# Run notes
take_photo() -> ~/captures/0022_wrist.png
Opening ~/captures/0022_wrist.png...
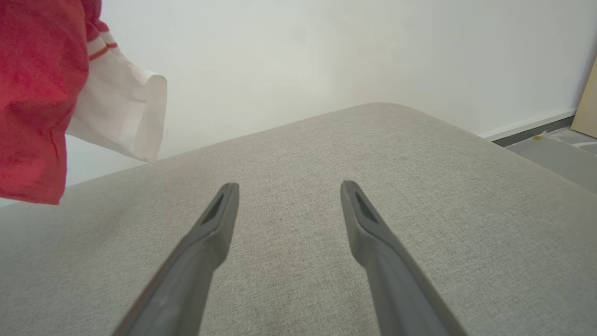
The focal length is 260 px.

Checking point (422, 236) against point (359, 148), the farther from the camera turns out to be point (359, 148).
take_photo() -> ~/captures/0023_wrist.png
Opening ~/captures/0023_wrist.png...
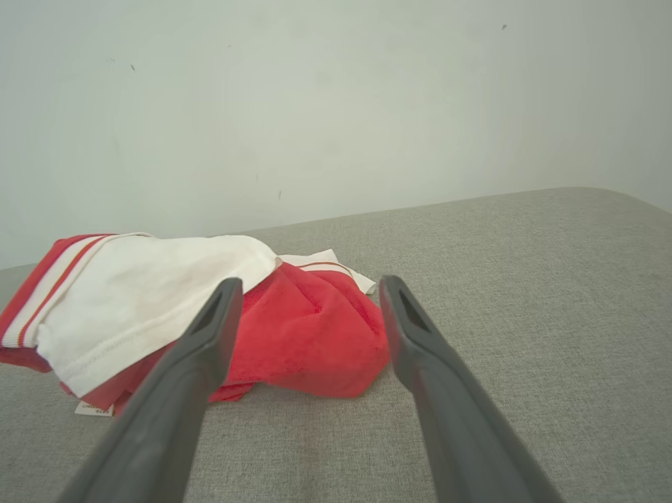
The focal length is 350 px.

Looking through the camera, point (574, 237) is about 34.1cm away.
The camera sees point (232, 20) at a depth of 53.4cm.
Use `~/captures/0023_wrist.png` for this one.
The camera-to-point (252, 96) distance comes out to 57.7cm.
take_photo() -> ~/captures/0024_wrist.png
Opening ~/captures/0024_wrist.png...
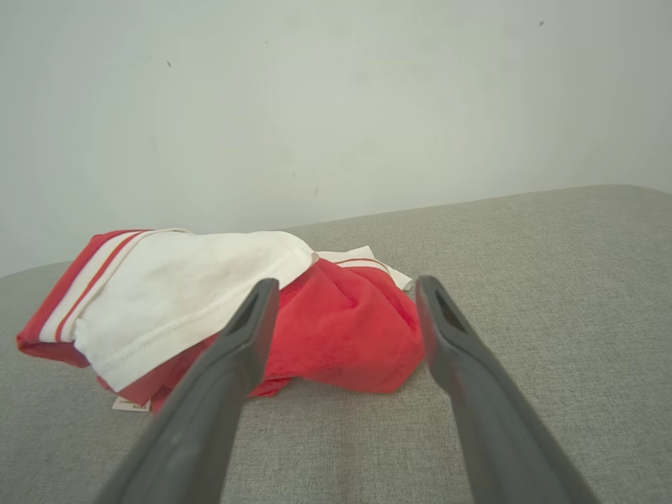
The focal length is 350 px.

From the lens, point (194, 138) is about 63.7cm away.
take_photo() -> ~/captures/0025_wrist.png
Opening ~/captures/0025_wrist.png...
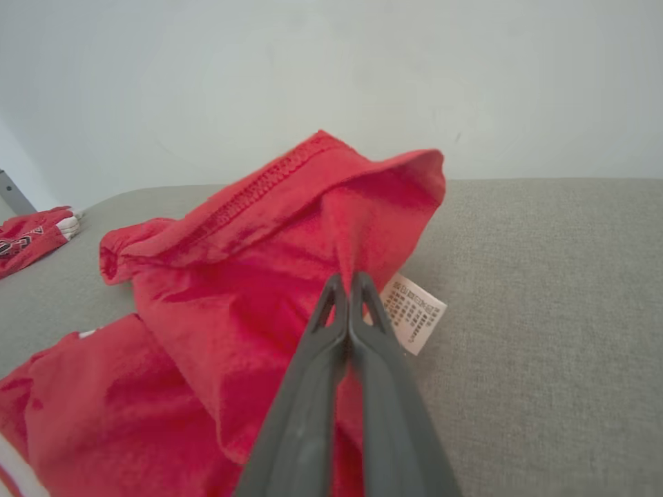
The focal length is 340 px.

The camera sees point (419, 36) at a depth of 43.7cm.
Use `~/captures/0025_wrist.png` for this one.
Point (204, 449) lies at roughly 15.3cm from the camera.
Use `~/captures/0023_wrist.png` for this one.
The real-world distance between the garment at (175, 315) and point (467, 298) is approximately 21.5cm.
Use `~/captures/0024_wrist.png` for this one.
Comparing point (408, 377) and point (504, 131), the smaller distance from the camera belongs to point (408, 377).
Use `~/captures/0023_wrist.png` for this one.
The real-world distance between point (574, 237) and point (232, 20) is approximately 55.3cm.
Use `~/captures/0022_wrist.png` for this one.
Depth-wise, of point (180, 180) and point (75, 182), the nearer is point (180, 180).
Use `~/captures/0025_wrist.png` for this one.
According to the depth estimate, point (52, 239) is 43.2cm from the camera.
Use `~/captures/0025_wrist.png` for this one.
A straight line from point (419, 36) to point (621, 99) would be 25.6cm long.
